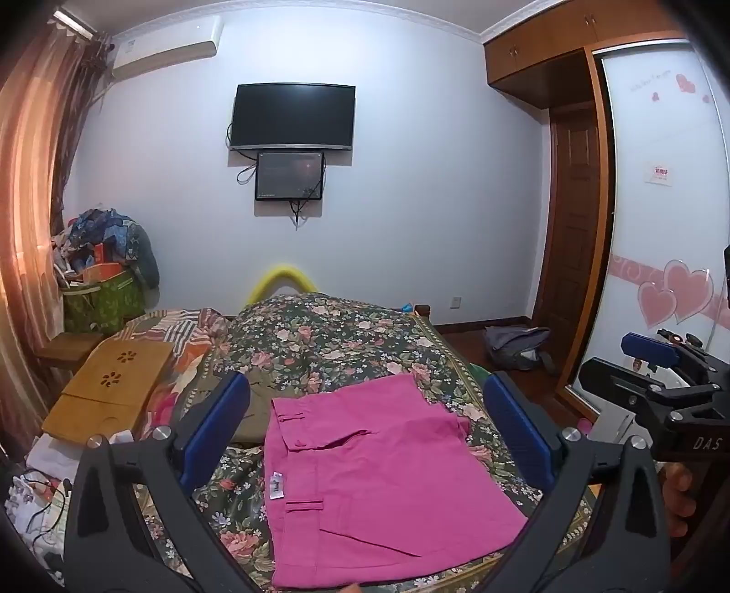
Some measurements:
<question>What is the distance between the camera and the surface at (x=343, y=437)? Use metres. Answer in JSON.</question>
<answer>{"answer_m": 0.394}</answer>
<question>i need the depth for the surface at (x=341, y=137)
Use metres. Answer in JSON.</question>
<answer>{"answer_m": 1.454}</answer>
<question>How far is the floral bedspread @ (x=329, y=338) from where the picture was taken? Use metres. Answer in JSON.</question>
<answer>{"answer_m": 0.806}</answer>
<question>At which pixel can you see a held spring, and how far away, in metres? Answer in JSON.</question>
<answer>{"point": null, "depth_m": null}</answer>
